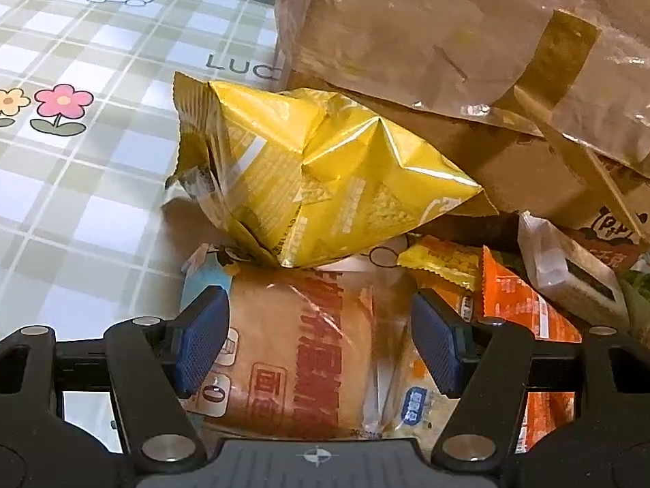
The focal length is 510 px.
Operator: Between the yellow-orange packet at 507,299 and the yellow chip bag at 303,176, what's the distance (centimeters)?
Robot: 11.9 centimeters
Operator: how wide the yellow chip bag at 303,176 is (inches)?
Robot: 2.9 inches
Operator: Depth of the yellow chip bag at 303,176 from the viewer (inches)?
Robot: 7.5 inches
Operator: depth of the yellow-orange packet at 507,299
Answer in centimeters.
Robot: 22.7 centimeters
